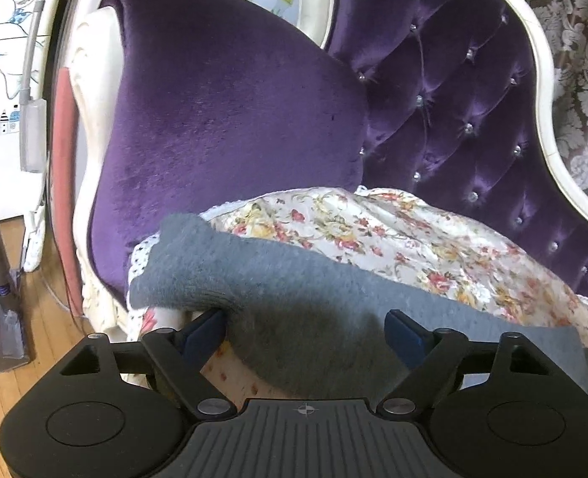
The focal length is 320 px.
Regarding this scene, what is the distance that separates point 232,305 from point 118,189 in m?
0.119

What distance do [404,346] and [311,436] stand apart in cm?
8.0

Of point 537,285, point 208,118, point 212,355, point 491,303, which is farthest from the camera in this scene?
point 537,285

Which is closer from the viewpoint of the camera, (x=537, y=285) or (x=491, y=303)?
(x=491, y=303)

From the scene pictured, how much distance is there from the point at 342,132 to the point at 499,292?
0.817 ft

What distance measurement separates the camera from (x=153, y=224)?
0.661 feet

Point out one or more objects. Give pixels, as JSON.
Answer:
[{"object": "white cartoon-printed panel", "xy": [6, 66]}]

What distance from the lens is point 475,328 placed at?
19.0 cm

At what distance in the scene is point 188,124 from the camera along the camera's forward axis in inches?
7.79

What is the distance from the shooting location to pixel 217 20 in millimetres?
194

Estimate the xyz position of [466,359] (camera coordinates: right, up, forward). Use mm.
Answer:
(52, -37, 80)

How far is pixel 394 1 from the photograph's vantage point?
330mm

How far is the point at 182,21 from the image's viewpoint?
171 millimetres

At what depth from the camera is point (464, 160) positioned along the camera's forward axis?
0.428 meters

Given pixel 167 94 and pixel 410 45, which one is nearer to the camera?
pixel 167 94

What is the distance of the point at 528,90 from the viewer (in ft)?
1.230

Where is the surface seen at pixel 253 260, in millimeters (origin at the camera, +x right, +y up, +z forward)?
(-23, -12, 179)

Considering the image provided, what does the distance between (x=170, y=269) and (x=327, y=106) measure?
248 millimetres
